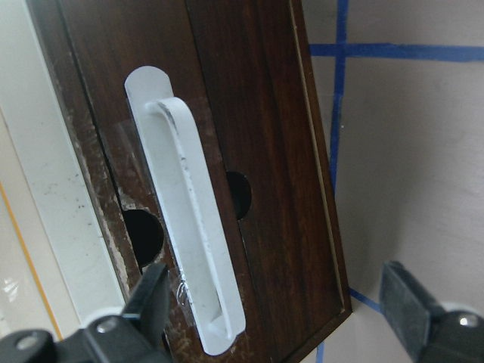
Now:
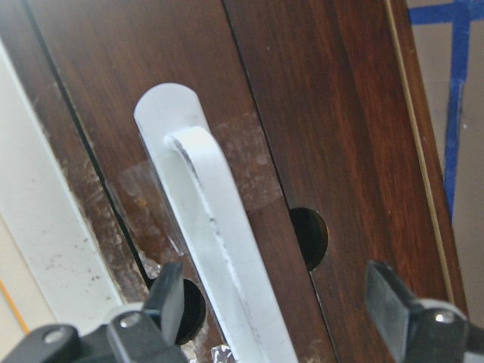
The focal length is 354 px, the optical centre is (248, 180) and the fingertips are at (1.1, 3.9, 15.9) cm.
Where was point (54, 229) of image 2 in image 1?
[54, 163]
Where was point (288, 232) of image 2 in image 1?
[225, 188]
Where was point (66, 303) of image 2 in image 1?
[57, 224]
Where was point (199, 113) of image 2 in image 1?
[170, 90]
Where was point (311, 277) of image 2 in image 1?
[239, 225]
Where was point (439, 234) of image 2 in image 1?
[326, 204]
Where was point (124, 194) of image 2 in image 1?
[111, 142]
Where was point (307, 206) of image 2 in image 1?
[239, 171]
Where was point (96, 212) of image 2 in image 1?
[90, 152]
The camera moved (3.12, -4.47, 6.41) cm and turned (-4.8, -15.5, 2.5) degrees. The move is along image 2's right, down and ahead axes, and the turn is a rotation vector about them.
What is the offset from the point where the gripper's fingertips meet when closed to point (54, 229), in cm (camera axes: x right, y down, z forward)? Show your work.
Same point in image 1: (54, 163)
Lens distortion: small
With the camera's turn undone = (54, 163) rotated by (4.8, 15.5, -2.5) degrees = (163, 142)
Shift in x = 163 - 54 = 109 px
Pixels from centre = 163 - 248 = -85 px
Depth = (focal length * move right - pixels from centre * move ahead) / shift = (354 * 3.12 - (-85) * 6.41) / 109 = (1104.48 - (-544.85)) / 109 = 1649.33 / 109 = 15.1 cm
Right of the camera = (x - centre x) * depth / focal length = (54 - 248) * 15.1 / 354 = -8.3 cm
Down from the camera = (y - centre y) * depth / focal length = (229 - 180) * 15.1 / 354 = 2.1 cm
Offset = (right, down, depth) - fingertips = (-8.3, 2.1, 15.1) - (1.1, 3.9, 15.9) = (-9.4, -1.8, -0.8) cm
Is that point where the fingertips would close? no
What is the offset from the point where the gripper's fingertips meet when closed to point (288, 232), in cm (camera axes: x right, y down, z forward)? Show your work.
Same point in image 1: (225, 188)
Lens distortion: small
With the camera's turn undone = (225, 188) rotated by (4.8, 15.5, -2.5) degrees = (322, 157)
Shift in y = 157 - 232 = -75 px
Pixels from centre = 157 - 180 = -23 px
Depth = (focal length * move down - pixels from centre * move ahead) / shift = (354 * (-4.47) - (-23) * 6.41) / (-75) = (-1582.38 - (-147.43)) / (-75) = -1434.95 / (-75) = 19.1 cm
Right of the camera = (x - centre x) * depth / focal length = (288 - 248) * 19.1 / 354 = 2.2 cm
Down from the camera = (y - centre y) * depth / focal length = (232 - 180) * 19.1 / 354 = 2.8 cm
Offset = (right, down, depth) - fingertips = (2.2, 2.8, 19.1) - (1.1, 3.9, 15.9) = (1.1, -1.1, 3.2) cm
Is that point where the fingertips would close? no
